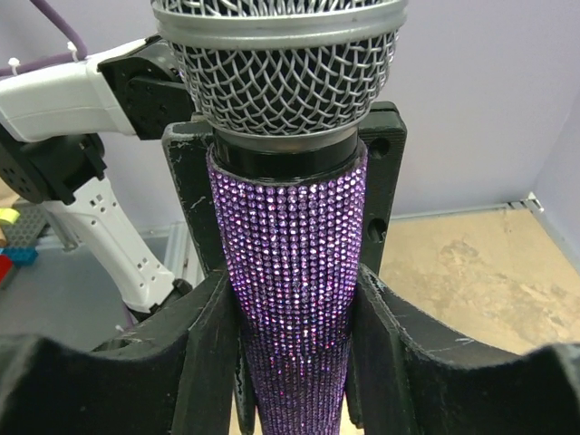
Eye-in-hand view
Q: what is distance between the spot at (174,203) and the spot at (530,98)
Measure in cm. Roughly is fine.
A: The distance is about 74 cm.
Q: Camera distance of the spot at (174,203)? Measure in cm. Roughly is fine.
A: 84 cm from the camera.
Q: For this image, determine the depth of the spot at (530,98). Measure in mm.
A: Its depth is about 740 mm.
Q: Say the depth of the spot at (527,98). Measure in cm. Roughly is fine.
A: 74 cm, roughly.
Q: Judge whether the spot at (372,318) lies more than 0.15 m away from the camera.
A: no
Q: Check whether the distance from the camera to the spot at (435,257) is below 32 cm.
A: no
